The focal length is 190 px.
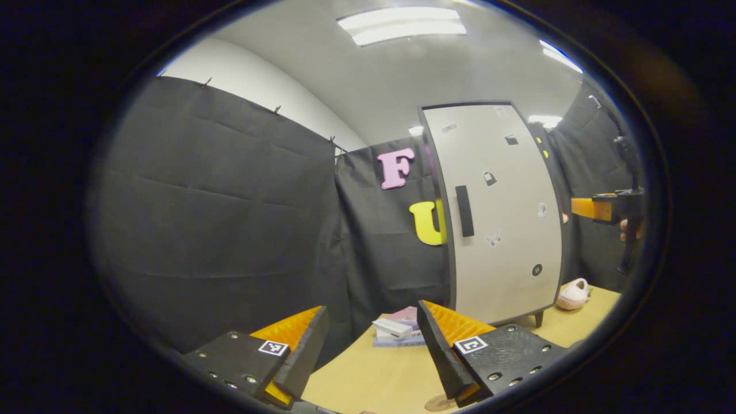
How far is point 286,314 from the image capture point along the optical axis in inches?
28.46

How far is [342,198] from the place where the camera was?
1.357 m

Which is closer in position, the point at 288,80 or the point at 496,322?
the point at 496,322

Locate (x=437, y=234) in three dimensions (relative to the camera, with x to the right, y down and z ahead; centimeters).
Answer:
(43.0, 18.9, 105.8)

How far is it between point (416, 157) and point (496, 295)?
3.914 feet

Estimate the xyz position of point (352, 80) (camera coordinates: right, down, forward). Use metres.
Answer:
(-0.212, -1.965, 1.929)

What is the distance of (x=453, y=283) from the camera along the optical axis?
0.443 meters

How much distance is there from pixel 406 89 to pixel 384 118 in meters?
0.838

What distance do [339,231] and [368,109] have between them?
2.427m

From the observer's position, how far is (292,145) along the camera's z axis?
1.108 meters

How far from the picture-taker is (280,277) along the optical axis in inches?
30.81

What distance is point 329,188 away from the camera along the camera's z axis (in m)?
1.370

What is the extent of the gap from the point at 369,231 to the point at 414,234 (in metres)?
0.297

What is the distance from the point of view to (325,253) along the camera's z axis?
1104 millimetres

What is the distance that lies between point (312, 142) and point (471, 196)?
1.247 metres

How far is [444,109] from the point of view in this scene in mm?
550

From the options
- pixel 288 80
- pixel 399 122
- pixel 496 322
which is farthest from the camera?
pixel 399 122

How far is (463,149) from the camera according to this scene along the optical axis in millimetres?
502

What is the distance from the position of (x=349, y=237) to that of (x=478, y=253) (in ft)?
2.986

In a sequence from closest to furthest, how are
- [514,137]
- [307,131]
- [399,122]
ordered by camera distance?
[514,137] → [307,131] → [399,122]

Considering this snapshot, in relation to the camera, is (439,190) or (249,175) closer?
(439,190)

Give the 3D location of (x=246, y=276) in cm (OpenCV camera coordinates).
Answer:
(-53.6, 34.4, 62.9)

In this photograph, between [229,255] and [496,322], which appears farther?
[229,255]
